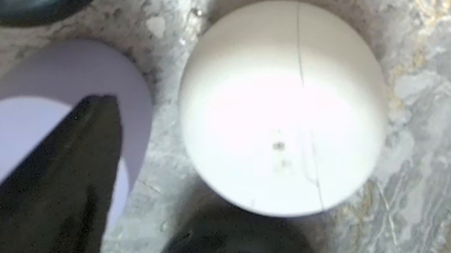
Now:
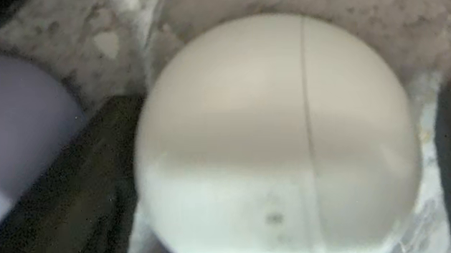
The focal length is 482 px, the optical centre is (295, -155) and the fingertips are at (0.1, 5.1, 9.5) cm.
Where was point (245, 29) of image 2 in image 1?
[256, 11]
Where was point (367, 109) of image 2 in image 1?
[350, 75]
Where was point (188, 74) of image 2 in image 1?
[215, 45]
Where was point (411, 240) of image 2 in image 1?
[393, 197]
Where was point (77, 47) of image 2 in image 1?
[134, 29]
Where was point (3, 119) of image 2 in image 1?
[93, 76]
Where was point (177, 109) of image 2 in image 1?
[206, 71]
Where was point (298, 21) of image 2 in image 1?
[295, 5]
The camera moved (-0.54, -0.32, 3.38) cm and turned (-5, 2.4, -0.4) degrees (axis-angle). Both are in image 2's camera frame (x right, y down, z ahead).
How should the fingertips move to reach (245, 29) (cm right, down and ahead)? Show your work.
Same point in image 1: (256, 11)
Lens distortion: small
Corrected for the turn = (256, 11) rotated by (5, -2.4, 0.4) degrees = (236, -35)
Disparity in y = -35 − 29 = -64 px
Pixels from centre = -35 − (-155) = 120 px
Depth = (focal length × move down − pixels from centre × move ahead) / disparity = (482 × (-0.32) − 120 × 3.38) / (-64) = (-154.24 − 405.6) / (-64) = -559.84 / (-64) = 8.7 cm
Right of the camera ≈ -0.9 cm
Down from the camera ≈ 3.1 cm
From the fingertips = (right, down, depth) − fingertips = (-0.9, 3.1, 8.7) − (0.1, 5.1, 9.5) = (-1.0, -2.0, -0.8) cm
Would closing now pinch that exact spot? no
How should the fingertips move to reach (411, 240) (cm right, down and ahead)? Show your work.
Same point in image 1: (393, 197)
Lens distortion: small
Corrected for the turn = (393, 197) rotated by (5, -2.4, 0.4) degrees = (365, 135)
Disparity in y = 135 − 240 = -105 px
Pixels from centre = 135 − (-155) = 290 px
Depth = (focal length × move down − pixels from centre × move ahead) / disparity = (482 × (-0.32) − 290 × 3.38) / (-105) = (-154.24 − 980.2) / (-105) = -1134.44 / (-105) = 10.8 cm
Right of the camera ≈ 2.6 cm
Down from the camera ≈ 8.3 cm
From the fingertips = (right, down, depth) − fingertips = (2.6, 8.3, 10.8) − (0.1, 5.1, 9.5) = (2.5, 3.2, 1.3) cm
Would closing now pinch that exact spot? no
